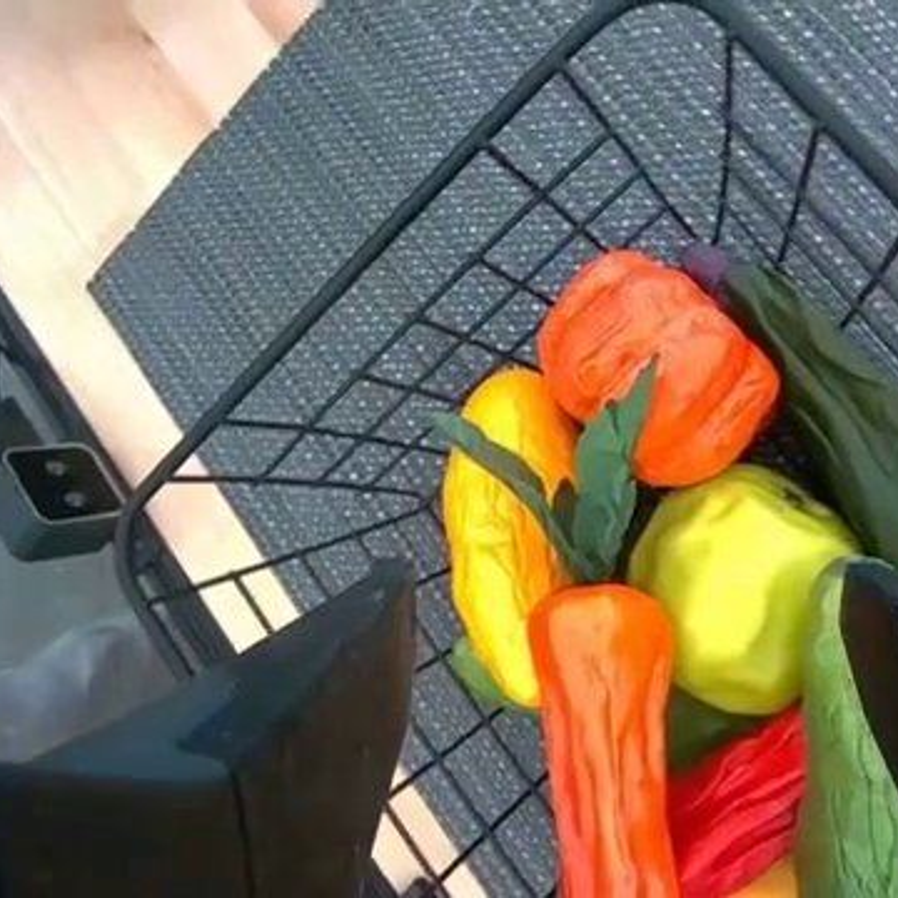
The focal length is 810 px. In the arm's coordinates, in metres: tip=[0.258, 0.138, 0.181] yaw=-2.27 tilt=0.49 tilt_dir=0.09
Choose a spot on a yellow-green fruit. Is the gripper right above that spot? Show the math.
Yellow-green fruit: at (739, 540)
Spot straight below the gripper: (764, 509)
Error right in the picture ~ -0.006 m
Error up in the picture ~ -0.008 m
Picture right, in the arm's axes = (cos(yaw), sin(yaw)) = (cos(-2.27), sin(-2.27)) = (-0.644, -0.765)
Picture up, in the arm's axes = (-sin(yaw), cos(yaw)) = (0.765, -0.644)
Move = error right * picture right + error up * picture up = -0.006 * (-0.644, -0.765) + (-0.008) * (0.765, -0.644) = (-0.002, 0.010) m
Goal = tip + move = (0.258, 0.138) + (-0.002, 0.010) = (0.256, 0.148) m
Length of the move = sqrt((-0.002)**2 + 0.010**2) = 0.010 m
Lined up (within 0.02 m)? 0.010 < 0.02, so yes
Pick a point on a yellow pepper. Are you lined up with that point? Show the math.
Yellow pepper: at (507, 572)
Spot straight below the gripper: (764, 509)
Error right in the picture ~ -0.076 m
Error up in the picture ~ -0.021 m
Picture right, in the arm's axes = (cos(yaw), sin(yaw)) = (cos(-2.27), sin(-2.27)) = (-0.644, -0.765)
Picture up, in the arm's axes = (-sin(yaw), cos(yaw)) = (0.765, -0.644)
Move = error right * picture right + error up * picture up = -0.076 * (-0.644, -0.765) + (-0.021) * (0.765, -0.644) = (0.033, 0.072) m
Goal = tip + move = (0.258, 0.138) + (0.033, 0.072) = (0.291, 0.210) m
Length of the move = sqrt(0.033**2 + 0.072**2) = 0.079 m
Lined up (within 0.02 m)? 0.079 >= 0.02, so no
